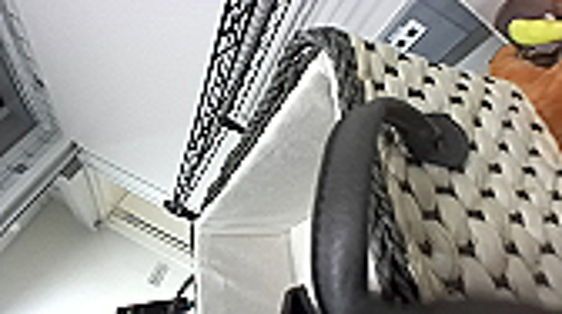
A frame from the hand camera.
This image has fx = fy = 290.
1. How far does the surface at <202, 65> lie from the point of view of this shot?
around 74.8 cm
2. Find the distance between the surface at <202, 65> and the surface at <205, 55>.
around 3.4 cm
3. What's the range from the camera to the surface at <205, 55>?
around 72.2 cm
